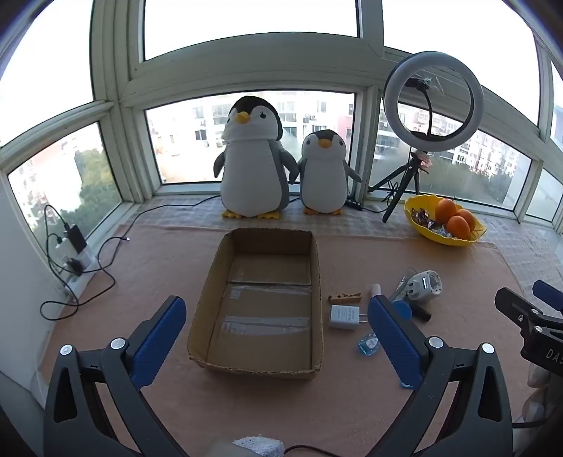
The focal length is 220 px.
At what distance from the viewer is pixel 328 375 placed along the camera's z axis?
25.5cm

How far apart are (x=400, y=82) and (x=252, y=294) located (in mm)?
487

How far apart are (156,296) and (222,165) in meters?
0.351

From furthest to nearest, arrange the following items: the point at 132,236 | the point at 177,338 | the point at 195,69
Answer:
the point at 132,236, the point at 195,69, the point at 177,338

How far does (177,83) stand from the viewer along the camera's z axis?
1.368ft

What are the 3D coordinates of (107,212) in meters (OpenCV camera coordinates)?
(-0.558, -0.070, 0.542)

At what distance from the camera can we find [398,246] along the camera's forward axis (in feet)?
1.495

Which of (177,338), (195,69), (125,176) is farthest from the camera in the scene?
(125,176)

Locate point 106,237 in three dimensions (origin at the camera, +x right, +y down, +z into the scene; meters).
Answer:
(-0.509, 0.009, 0.493)

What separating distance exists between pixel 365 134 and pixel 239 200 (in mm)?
368

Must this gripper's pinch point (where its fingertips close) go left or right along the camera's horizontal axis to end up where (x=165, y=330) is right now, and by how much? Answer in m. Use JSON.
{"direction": "left", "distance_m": 0.051}

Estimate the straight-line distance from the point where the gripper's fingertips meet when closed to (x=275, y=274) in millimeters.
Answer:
274

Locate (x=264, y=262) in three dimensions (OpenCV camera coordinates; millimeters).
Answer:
(-27, 57, 423)

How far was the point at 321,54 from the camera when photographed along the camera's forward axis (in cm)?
35.5

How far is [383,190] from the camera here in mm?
623

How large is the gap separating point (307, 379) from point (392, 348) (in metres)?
0.222

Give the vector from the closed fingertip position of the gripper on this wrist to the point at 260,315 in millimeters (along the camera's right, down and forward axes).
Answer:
(-29, 98, 204)

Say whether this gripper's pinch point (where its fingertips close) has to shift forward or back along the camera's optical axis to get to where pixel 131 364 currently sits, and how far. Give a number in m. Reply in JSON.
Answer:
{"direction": "back", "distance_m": 0.076}

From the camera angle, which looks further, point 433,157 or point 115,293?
point 433,157

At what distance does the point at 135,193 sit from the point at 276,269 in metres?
0.567

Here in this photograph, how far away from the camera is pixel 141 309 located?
0.335 metres

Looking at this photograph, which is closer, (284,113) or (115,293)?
(115,293)

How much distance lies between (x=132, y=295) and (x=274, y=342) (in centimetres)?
30.1

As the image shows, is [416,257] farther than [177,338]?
Yes

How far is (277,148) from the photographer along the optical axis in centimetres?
48.2

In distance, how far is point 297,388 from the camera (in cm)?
24.2

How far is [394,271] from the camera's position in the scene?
0.400 metres
